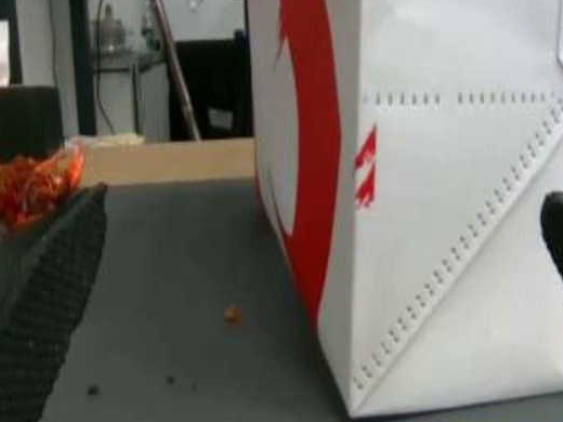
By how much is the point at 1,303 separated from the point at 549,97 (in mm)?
193

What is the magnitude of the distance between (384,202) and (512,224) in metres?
0.06

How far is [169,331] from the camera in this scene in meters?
0.29

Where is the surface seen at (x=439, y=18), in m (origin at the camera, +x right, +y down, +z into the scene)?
(0.056, -0.052, 0.187)

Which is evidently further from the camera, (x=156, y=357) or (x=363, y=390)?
(x=156, y=357)

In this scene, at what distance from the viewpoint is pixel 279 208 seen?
0.30m

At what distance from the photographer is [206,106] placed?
2.78 metres

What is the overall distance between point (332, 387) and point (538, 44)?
0.444 ft

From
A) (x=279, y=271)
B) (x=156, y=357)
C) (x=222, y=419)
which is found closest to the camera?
(x=222, y=419)

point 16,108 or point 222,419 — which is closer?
point 222,419

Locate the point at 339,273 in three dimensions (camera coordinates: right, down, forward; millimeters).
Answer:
(23, 19, 212)

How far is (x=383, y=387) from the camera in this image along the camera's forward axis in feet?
0.69

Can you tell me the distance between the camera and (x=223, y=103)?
9.039ft

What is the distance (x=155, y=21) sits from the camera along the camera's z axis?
265.1cm

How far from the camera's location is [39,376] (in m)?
0.09

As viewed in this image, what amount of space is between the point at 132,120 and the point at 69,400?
5.746ft

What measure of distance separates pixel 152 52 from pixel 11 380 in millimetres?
2365

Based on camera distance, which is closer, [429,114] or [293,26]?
[429,114]

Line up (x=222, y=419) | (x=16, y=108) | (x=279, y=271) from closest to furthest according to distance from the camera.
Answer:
(x=222, y=419) < (x=279, y=271) < (x=16, y=108)

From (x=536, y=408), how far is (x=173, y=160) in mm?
539

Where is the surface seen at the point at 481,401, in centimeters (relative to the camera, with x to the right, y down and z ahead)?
(8.3, 5.9, 22.2)

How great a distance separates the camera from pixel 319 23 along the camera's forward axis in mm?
216

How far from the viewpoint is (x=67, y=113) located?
1332mm
